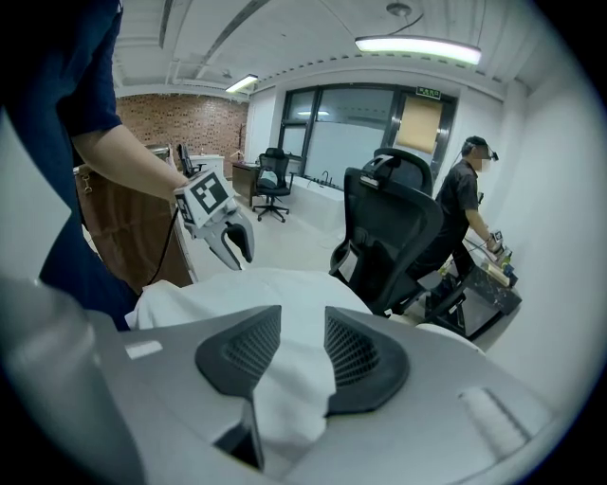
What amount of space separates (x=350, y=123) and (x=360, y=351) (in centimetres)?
310.0

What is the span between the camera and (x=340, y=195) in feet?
7.575

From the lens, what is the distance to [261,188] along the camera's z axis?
2051 millimetres

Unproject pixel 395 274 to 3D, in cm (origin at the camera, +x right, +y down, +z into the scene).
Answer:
(37.2, 15.0, 52.5)

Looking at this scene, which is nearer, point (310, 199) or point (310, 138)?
point (310, 199)

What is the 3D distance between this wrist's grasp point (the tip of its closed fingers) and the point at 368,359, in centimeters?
6.4

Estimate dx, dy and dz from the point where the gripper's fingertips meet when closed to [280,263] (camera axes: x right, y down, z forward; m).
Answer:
(-0.257, 0.225, 1.405)

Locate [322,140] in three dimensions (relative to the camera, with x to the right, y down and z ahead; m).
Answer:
(0.369, -1.993, 2.581)

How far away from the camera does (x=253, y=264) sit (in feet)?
4.685

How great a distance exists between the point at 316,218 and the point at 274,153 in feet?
4.317

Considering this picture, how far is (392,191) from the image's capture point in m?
0.414

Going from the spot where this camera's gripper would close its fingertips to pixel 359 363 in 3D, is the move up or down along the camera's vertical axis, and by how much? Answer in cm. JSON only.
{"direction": "down", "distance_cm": 2.4}

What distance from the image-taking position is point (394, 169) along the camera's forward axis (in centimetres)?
44.9

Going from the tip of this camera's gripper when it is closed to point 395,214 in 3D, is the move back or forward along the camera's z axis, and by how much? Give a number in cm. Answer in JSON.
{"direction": "forward", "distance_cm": 34.1}

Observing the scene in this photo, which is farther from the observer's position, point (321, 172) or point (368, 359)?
point (321, 172)

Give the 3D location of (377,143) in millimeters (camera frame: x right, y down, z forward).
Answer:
(1209, -1589, 1993)

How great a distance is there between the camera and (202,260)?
4.200 feet

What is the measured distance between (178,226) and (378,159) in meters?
0.949

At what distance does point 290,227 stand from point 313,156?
176.1cm

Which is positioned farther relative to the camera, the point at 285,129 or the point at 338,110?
the point at 285,129

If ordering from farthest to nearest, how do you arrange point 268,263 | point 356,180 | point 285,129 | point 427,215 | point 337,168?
point 285,129 → point 337,168 → point 268,263 → point 356,180 → point 427,215

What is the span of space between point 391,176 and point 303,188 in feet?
6.433

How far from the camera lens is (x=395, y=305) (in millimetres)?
698

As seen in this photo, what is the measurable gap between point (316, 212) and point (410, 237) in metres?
1.907

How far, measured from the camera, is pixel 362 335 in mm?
68

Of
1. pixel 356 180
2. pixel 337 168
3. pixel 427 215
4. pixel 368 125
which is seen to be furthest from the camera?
pixel 337 168

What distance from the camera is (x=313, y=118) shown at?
2516 millimetres
